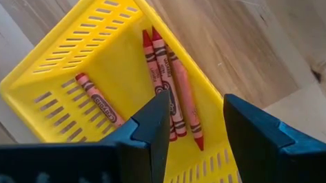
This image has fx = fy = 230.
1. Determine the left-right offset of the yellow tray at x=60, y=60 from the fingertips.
left: 9.4 cm
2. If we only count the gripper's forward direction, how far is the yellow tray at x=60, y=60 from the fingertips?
4.9 cm
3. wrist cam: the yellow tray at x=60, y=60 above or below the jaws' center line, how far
up: 0.4 cm
